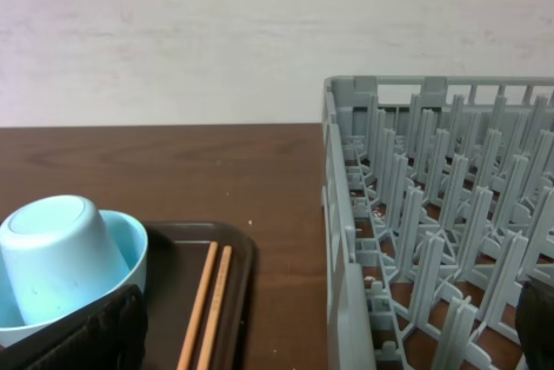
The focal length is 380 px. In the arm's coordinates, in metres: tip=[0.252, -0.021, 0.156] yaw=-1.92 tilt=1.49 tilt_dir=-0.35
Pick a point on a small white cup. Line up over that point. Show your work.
Small white cup: pixel (65, 265)
Spot straight below the gripper: below the image
Error right in the image: about -0.169 m
Error up in the image: about 0.120 m
Image right, in the arm's axes = (cos(yaw), sin(yaw)) = (cos(-1.92), sin(-1.92)) = (-0.342, -0.940)
Image up, in the arm's axes = (-sin(yaw), cos(yaw)) = (0.940, -0.342)
Move = error right * image right + error up * image up = -0.169 * (-0.342, -0.940) + 0.120 * (0.940, -0.342) = (0.171, 0.118) m
New position = tip + move = (0.252, -0.021) + (0.171, 0.118) = (0.423, 0.097) m
Distance to move = sqrt(0.171^2 + 0.118^2) = 0.208 m
Lined up before the move (within 0.02 m)? 0.208 >= 0.02, so no
